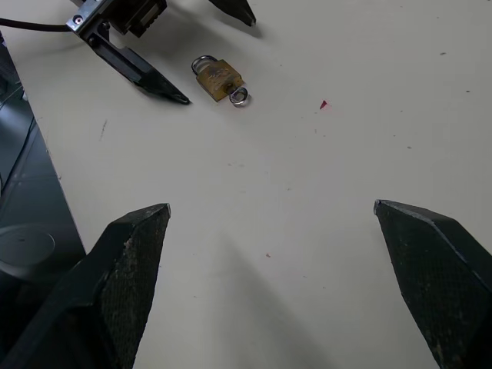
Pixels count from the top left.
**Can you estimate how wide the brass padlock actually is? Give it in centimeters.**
About 2.4 cm

